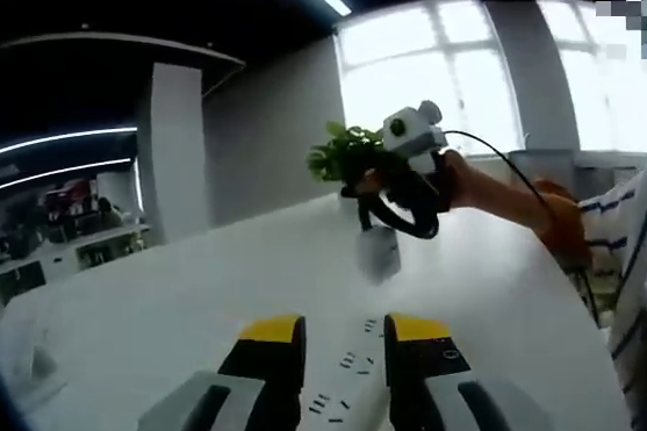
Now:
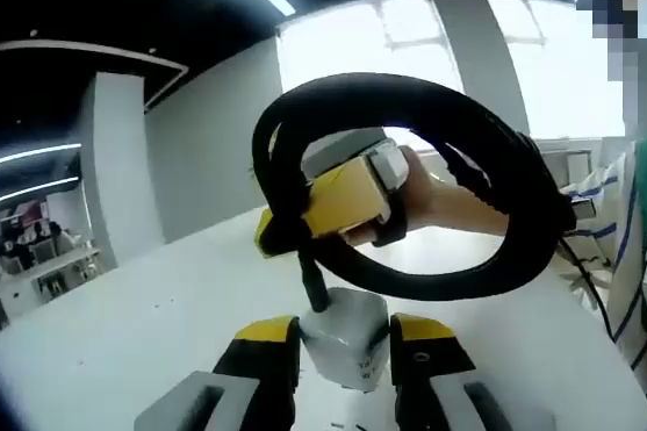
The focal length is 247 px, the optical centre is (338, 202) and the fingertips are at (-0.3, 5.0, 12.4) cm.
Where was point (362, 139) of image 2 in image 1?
[413, 143]
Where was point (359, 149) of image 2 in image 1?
[410, 152]
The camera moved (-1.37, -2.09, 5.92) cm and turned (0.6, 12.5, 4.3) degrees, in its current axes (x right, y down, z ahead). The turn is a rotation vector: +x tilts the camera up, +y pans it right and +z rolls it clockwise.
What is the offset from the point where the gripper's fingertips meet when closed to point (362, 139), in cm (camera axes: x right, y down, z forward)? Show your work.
In image 1: (413, 143)
Lens distortion: too large to triangulate
Estimated depth ≈ 19.2 cm
Right of the camera = (x - centre x) · depth / focal length = (362 - 338) · 19.2 / 247 = 1.9 cm
Down from the camera = (y - centre y) · depth / focal length = (139 - 202) · 19.2 / 247 = -4.9 cm
Offset = (right, down, depth) - fingertips = (1.9, -4.9, 19.2) - (-0.3, 5.0, 12.4) = (2.2, -9.9, 6.8) cm
Would the fingertips close on that exact spot? no
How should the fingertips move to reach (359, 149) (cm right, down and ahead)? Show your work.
In image 1: (410, 152)
Lens distortion: too large to triangulate
Estimated depth ≈ 19.3 cm
Right of the camera = (x - centre x) · depth / focal length = (359 - 338) · 19.3 / 247 = 1.6 cm
Down from the camera = (y - centre y) · depth / focal length = (149 - 202) · 19.3 / 247 = -4.1 cm
Offset = (right, down, depth) - fingertips = (1.6, -4.1, 19.3) - (-0.3, 5.0, 12.4) = (1.9, -9.1, 6.9) cm
Would the fingertips close on that exact spot? no
